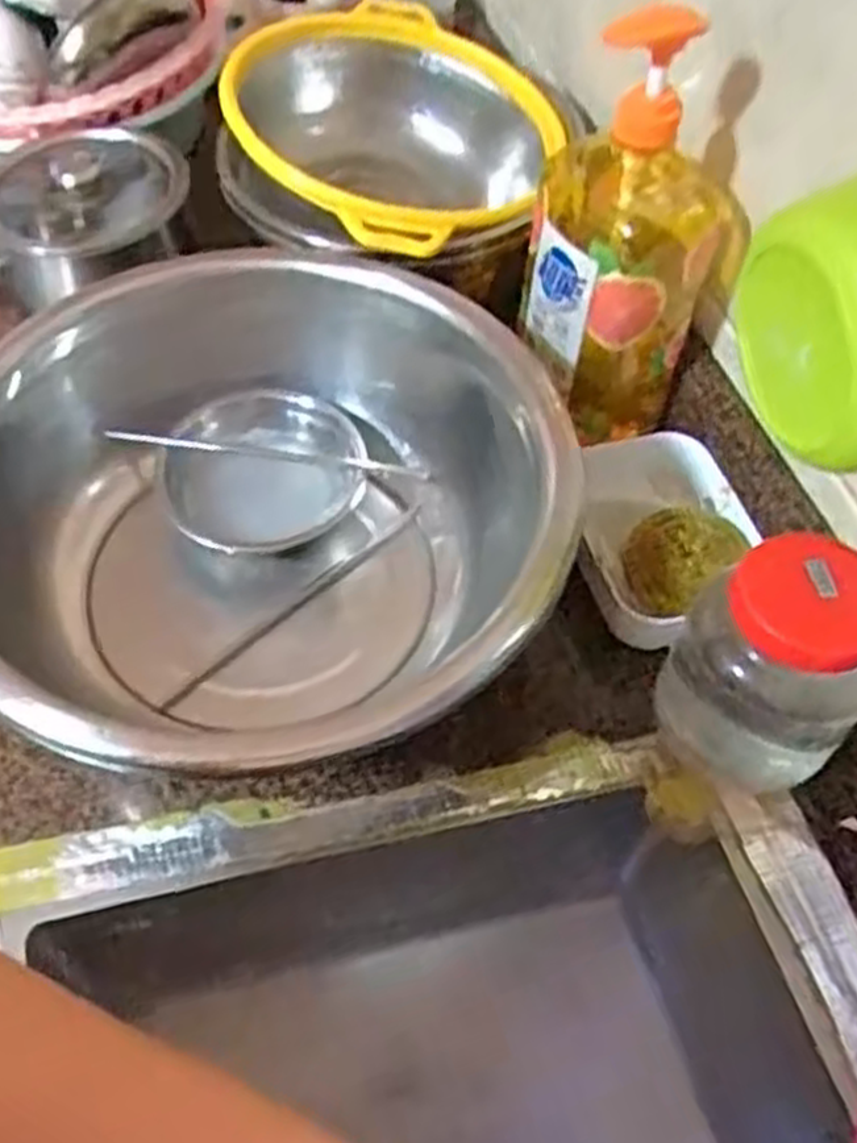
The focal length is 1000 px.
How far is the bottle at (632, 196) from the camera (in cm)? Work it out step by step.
Edges: (706, 19), (572, 421)
True span ~ 26.1 cm
Span in pixels = sqrt((706 - 572)**2 + (421 - 19)**2) = 424 px
Depth = focal length * true span / span in pixels = 1000 * 26.1 / 424 = 61.6 cm
